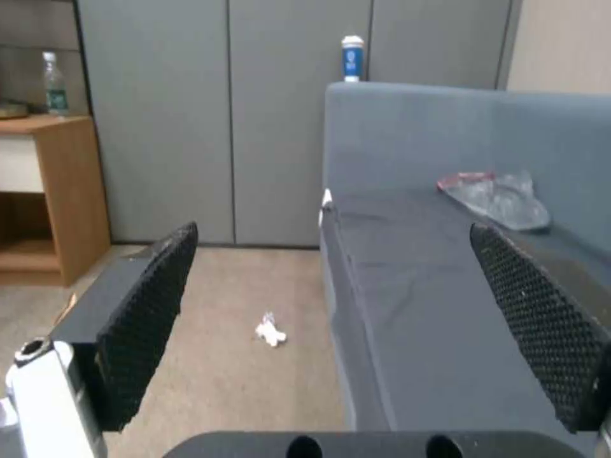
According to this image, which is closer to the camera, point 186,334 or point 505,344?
point 505,344

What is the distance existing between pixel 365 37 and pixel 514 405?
1.11 meters

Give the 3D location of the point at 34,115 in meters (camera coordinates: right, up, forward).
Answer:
(-1.030, 0.331, 1.172)

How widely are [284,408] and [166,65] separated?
3.445 feet

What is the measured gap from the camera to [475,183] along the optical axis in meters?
1.06

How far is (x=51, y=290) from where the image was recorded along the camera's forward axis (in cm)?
113.9

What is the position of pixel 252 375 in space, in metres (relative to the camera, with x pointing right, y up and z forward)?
(-0.144, -0.304, 0.863)

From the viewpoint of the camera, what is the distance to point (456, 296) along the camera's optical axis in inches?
22.81

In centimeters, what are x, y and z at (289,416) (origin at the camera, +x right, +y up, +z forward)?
(-3.8, -34.3, 76.0)

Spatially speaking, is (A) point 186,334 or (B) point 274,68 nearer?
(A) point 186,334

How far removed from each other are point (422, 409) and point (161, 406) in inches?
25.79

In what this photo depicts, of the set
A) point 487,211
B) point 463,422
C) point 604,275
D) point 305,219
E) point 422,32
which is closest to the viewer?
point 463,422

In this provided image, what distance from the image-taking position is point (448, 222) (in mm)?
889

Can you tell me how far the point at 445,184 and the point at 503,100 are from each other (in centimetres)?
32.2

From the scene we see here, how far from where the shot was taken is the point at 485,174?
1067 millimetres

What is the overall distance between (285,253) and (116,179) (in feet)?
2.56

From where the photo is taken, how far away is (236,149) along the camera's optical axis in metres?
1.33

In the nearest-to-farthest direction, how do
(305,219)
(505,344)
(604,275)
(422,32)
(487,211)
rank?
(505,344), (604,275), (487,211), (422,32), (305,219)

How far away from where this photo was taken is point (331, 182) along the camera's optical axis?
1.24 m

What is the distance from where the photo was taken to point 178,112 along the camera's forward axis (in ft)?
4.16

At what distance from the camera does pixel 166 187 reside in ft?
4.50

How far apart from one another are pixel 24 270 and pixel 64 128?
44.7cm
